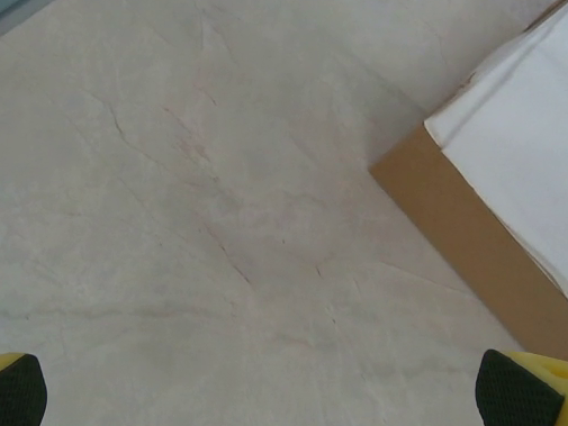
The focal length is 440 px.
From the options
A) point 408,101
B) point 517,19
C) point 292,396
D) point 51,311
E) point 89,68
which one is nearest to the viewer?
point 51,311

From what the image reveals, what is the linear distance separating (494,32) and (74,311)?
1.182ft

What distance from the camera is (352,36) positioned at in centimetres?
31.1

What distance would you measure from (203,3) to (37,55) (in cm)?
10.8

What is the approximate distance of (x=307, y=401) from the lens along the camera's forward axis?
0.223 meters

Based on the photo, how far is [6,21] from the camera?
24.9 centimetres

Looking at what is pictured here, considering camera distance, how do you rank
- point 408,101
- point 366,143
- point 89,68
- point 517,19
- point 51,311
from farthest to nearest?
point 517,19 > point 408,101 > point 366,143 > point 89,68 > point 51,311

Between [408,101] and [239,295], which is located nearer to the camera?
[239,295]

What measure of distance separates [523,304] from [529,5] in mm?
272

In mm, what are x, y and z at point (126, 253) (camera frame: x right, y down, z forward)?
(-80, 21, 220)

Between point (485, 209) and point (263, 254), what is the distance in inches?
4.52

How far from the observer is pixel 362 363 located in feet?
0.782

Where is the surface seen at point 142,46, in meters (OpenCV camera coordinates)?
(-0.086, -0.101, 0.260)

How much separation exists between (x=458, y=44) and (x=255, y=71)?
16.6 cm

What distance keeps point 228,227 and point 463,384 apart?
158mm

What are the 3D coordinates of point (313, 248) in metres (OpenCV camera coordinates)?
(0.016, 0.020, 0.251)

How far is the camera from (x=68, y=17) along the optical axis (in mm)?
252

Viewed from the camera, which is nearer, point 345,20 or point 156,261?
point 156,261

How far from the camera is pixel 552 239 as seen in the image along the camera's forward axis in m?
0.217

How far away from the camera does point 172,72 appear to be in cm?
26.0

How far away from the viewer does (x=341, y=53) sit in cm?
30.3

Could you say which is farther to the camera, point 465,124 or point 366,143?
point 366,143

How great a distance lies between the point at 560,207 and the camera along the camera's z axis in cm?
22.4
